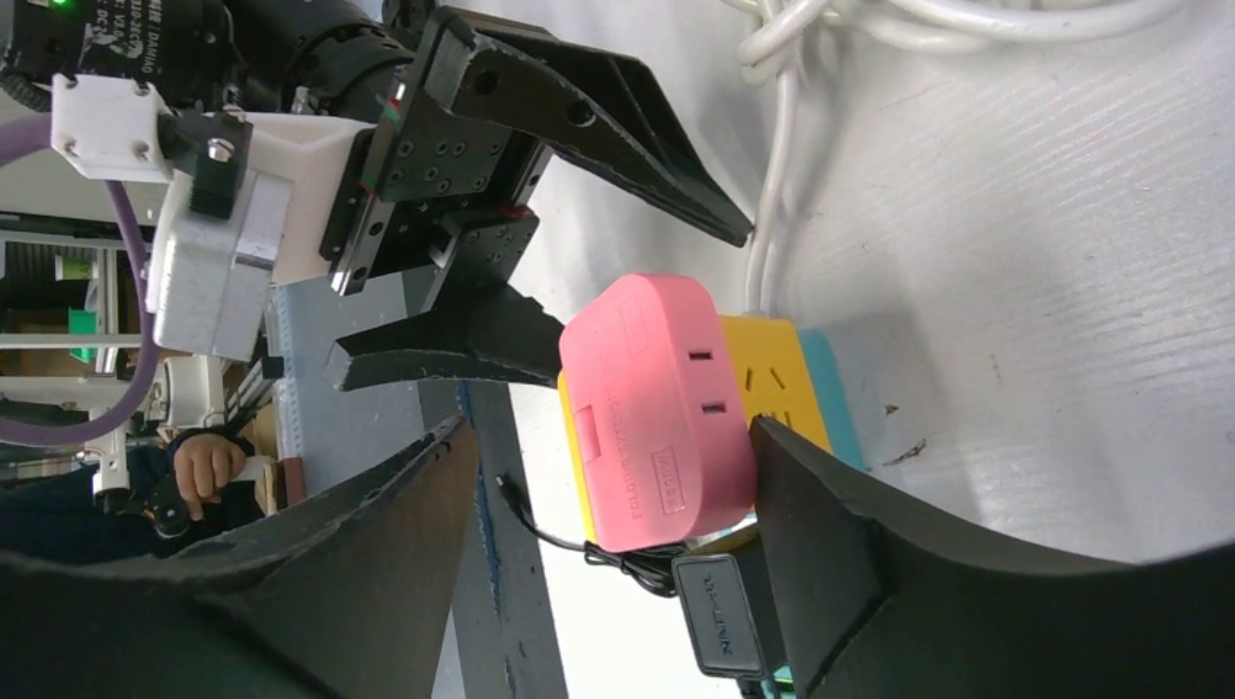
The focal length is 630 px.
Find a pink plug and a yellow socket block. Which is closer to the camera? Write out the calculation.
Pink plug: pixel (656, 409), depth ≈ 14.5 cm
Yellow socket block: pixel (768, 366), depth ≈ 17.7 cm
Compare the depths: 14.5 < 17.7
Answer: pink plug
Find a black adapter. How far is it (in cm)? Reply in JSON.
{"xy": [720, 603], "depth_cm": 18.0}
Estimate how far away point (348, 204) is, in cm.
20.8
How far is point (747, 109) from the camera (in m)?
0.259
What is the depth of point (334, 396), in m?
0.636
